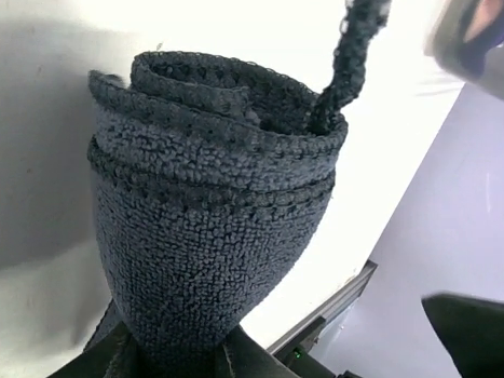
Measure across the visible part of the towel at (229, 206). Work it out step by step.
Actual size ≈ 4.7 cm
Opposite edges: (90, 163), (313, 233)
Apparent size = √((313 − 90)² + (233 − 163)²) = 234 px
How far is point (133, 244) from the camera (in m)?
0.083
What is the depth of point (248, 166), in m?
0.071
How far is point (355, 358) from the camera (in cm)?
82.7
